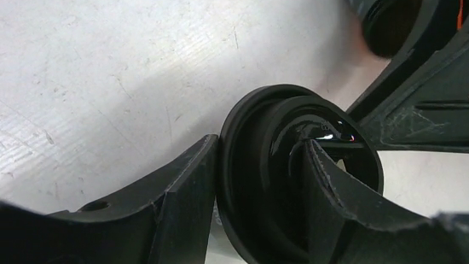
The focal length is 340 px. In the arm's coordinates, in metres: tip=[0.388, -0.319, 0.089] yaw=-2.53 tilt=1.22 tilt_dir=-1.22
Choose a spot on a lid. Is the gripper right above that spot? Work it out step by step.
Lid: at (272, 108)
Where the gripper would land: (258, 145)
Offset right in the image ≈ 0.003 m
Offset up in the image ≈ 0.017 m
Image right, in the arm's axes = (cos(yaw), sin(yaw)) = (cos(-2.53), sin(-2.53)) = (-0.819, -0.574)
Image up, in the arm's axes = (-sin(yaw), cos(yaw)) = (0.574, -0.819)
Move = offset right * image right + offset up * image up = 0.003 * (-0.819, -0.574) + 0.017 * (0.574, -0.819) = (0.007, -0.016) m
New position = tip + move = (0.388, -0.319) + (0.007, -0.016) = (0.395, -0.335) m
Distance to move = sqrt(0.007^2 + (-0.016)^2) = 0.017 m
Lined up (within 0.02 m)? 0.017 < 0.02, so yes
